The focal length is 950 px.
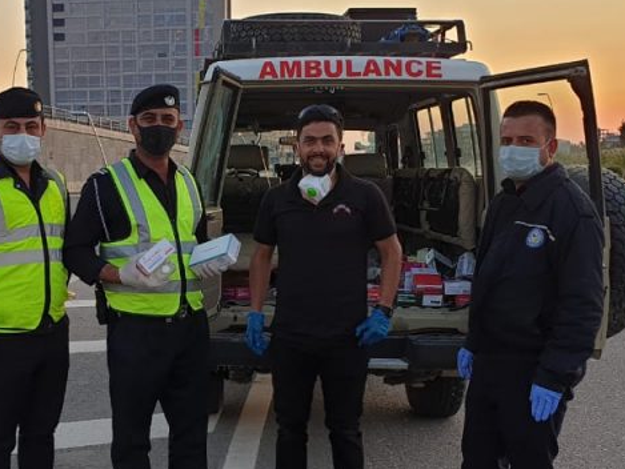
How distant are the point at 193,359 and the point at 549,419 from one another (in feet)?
4.79

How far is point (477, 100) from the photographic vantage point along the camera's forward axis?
606 centimetres

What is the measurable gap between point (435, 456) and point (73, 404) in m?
2.47

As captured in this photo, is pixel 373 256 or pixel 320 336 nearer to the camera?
pixel 320 336

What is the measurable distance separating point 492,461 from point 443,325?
1.45 m

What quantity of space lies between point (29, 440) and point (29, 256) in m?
0.83

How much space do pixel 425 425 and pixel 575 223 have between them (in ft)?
9.09

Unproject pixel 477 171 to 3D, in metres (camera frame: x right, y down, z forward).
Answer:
(1.04, -0.40, 6.34)

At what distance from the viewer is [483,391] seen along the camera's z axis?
3889 millimetres

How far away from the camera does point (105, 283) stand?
3889 mm

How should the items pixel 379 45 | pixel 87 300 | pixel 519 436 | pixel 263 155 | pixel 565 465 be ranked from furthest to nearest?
pixel 87 300
pixel 263 155
pixel 379 45
pixel 565 465
pixel 519 436

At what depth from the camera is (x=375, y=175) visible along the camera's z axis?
7.80 meters

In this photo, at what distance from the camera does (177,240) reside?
3.96m

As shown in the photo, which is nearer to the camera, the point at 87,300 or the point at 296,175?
the point at 296,175

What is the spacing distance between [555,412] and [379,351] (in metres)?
1.39

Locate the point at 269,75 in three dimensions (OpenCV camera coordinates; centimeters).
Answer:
(-26, -95, 579)

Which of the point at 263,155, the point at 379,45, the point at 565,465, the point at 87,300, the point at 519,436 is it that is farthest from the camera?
the point at 87,300

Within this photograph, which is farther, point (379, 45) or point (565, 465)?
point (379, 45)

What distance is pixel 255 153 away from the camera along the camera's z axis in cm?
831

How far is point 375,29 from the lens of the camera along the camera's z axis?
8310 mm

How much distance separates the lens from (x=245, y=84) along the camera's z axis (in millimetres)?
5742

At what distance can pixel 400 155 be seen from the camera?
8120mm

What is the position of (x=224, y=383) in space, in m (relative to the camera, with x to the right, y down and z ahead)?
(-0.65, 1.10, 6.95)
